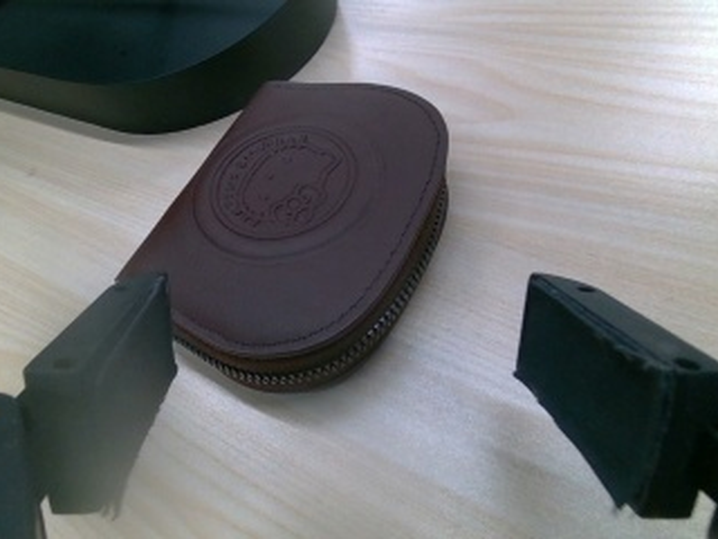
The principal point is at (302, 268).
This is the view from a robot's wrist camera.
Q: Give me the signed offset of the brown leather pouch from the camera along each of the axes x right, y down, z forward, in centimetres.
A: [-0.3, -0.8, 14.2]
